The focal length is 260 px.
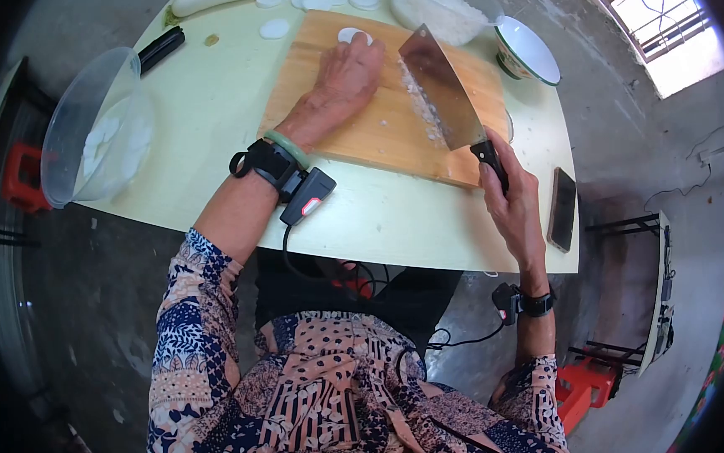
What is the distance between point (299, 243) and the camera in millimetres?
304

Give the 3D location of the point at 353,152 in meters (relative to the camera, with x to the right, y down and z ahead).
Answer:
(-0.011, -0.092, 0.311)

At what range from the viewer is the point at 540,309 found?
0.286 meters

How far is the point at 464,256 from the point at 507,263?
0.302 ft

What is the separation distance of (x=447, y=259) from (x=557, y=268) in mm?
267

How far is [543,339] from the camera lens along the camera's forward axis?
29.3 centimetres

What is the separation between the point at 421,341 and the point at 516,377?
0.218 metres

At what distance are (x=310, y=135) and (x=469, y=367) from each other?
133.1cm

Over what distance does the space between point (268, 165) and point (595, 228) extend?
2.604 metres

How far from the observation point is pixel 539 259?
0.890 feet

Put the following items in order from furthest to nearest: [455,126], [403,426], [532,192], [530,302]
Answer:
[455,126], [530,302], [532,192], [403,426]

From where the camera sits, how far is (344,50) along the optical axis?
252 millimetres

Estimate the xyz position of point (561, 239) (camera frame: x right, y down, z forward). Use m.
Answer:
(0.452, 0.037, 0.455)

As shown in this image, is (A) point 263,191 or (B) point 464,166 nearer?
(A) point 263,191

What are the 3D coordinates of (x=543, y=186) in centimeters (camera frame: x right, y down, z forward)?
(35.2, -7.3, 40.3)

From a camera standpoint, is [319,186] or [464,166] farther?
[464,166]

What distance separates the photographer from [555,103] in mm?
457

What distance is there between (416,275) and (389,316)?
145 mm

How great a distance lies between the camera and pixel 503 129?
37.9 centimetres

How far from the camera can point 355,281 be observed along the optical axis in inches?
21.17

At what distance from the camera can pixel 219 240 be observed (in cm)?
23.0

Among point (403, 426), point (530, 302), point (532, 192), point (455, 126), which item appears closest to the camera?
point (403, 426)

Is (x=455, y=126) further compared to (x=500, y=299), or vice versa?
(x=455, y=126)
